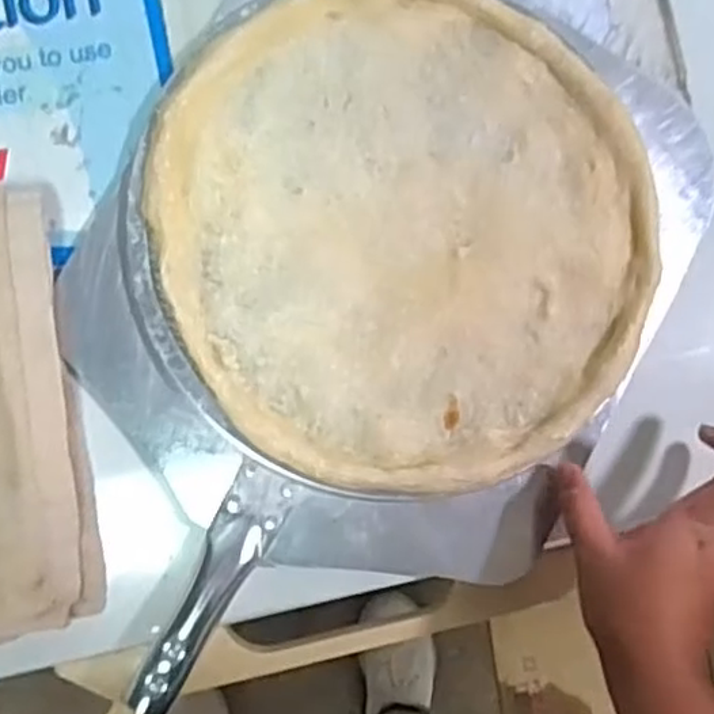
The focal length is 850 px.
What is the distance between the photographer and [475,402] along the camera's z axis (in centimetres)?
47.0

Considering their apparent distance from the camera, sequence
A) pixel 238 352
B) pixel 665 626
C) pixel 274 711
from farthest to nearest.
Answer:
1. pixel 274 711
2. pixel 238 352
3. pixel 665 626

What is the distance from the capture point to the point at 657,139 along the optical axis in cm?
50.4

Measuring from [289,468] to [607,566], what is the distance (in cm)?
17.1

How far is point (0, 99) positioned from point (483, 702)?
103.7 centimetres

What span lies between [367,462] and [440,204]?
0.150 metres

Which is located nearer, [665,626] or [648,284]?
[665,626]

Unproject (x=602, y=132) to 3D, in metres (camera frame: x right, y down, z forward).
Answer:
(0.140, -0.128, 0.485)

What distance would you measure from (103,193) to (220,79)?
8.9 cm

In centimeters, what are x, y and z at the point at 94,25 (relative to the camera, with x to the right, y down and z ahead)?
(-14.5, -18.4, 48.2)

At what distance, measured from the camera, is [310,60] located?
18.77 inches

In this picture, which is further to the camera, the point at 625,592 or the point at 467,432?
the point at 467,432

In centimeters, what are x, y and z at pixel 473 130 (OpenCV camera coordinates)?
(6.6, -12.8, 48.2)

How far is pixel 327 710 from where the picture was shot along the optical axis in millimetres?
1192

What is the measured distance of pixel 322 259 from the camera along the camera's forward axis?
46.8 cm

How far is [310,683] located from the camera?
47.35 inches

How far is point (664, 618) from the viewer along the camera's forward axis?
1.329 ft

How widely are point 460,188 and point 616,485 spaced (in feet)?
0.636

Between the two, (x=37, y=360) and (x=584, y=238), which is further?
(x=584, y=238)

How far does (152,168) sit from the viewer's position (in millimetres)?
461

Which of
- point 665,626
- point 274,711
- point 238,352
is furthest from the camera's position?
point 274,711

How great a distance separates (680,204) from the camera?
49.9cm

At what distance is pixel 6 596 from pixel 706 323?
1.359 ft
